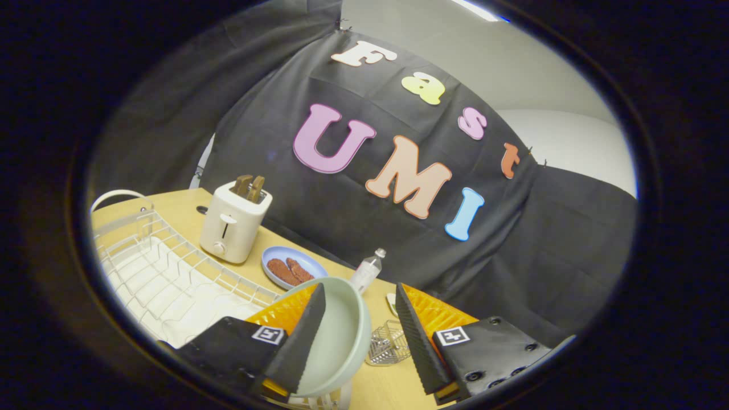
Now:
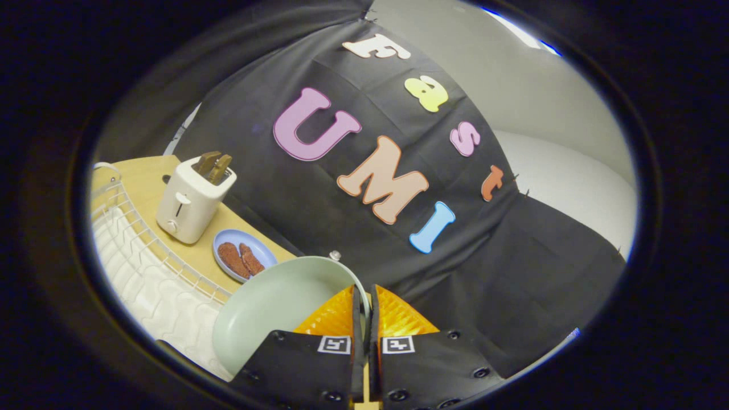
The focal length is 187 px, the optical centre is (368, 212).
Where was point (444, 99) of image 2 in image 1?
[442, 90]
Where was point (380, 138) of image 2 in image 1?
[396, 138]
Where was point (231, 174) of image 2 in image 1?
[266, 194]
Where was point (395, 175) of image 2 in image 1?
[418, 170]
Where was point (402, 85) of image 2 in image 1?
[400, 85]
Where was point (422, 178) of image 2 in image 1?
[444, 168]
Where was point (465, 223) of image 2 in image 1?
[494, 204]
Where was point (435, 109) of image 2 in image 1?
[437, 101]
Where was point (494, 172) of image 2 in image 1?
[508, 149]
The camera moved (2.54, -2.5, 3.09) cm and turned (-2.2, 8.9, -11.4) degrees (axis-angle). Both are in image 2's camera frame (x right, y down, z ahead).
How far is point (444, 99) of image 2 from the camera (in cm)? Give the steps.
In image 1: (442, 90)
Lens distortion: too large to triangulate
Estimated depth ≈ 81.9 cm
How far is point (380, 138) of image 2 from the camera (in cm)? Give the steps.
In image 1: (396, 138)
Lens distortion: too large to triangulate
Estimated depth ≈ 75.9 cm
